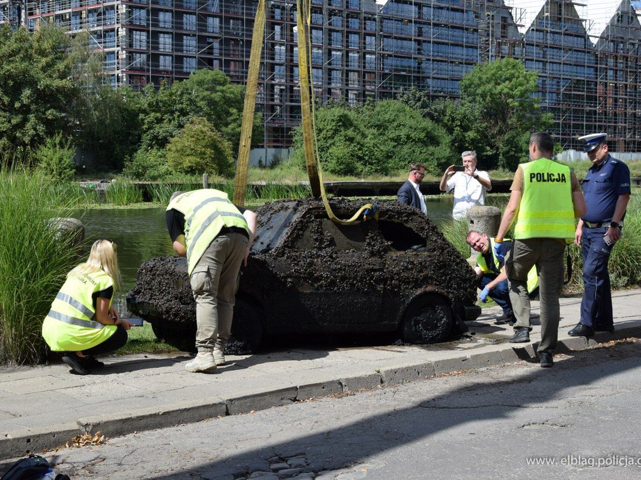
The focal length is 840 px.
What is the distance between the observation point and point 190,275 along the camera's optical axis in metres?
7.80

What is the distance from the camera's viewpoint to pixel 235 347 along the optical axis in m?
8.45

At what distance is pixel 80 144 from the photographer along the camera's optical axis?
6994cm

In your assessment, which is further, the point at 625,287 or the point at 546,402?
the point at 625,287

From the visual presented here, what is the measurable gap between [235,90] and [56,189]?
70275mm

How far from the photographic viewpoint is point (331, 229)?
899 cm

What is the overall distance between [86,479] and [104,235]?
85.0 ft

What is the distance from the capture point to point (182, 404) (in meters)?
6.45

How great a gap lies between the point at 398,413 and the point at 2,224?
13.4 ft

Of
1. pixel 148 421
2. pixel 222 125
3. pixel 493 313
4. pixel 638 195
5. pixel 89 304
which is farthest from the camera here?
pixel 222 125

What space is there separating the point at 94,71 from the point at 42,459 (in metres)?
70.5

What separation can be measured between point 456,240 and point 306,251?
7157mm

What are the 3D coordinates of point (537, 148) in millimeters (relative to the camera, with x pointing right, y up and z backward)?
(2132, 898, -8234)

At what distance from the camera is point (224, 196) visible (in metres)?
8.07

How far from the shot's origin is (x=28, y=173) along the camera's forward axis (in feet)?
28.0

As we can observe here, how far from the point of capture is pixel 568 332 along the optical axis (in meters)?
9.67

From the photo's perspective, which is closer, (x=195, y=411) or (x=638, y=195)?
(x=195, y=411)

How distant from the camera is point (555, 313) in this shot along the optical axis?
8130mm

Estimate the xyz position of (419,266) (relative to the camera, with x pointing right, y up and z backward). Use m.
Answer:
(1.06, -0.28, -9.07)

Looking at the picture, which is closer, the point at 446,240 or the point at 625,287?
the point at 446,240

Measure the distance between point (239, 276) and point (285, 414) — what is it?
1973 mm

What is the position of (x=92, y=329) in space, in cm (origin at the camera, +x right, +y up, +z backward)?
(-202, -80, -752)

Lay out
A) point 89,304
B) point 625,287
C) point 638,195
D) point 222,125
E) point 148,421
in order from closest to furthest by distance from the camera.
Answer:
point 148,421
point 89,304
point 625,287
point 638,195
point 222,125
